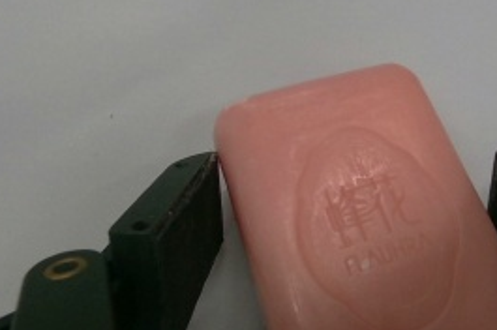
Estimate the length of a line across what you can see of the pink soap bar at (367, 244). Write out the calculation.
Real span ≈ 4.8 cm
Edges: (256, 276), (484, 212)
Apparent span = √((484 − 256)² + (276 − 212)²) = 237 px
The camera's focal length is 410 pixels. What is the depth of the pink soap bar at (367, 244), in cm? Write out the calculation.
Depth = focal length × real span ÷ apparent span = 410 × 4.8 ÷ 237 = 8.3 cm
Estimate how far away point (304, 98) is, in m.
0.093
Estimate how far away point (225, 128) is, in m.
0.091
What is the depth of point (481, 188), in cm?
11.5
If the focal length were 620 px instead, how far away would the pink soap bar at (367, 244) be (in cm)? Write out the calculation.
Depth = focal length × real span ÷ apparent span = 620 × 4.8 ÷ 237 = 12.6 cm
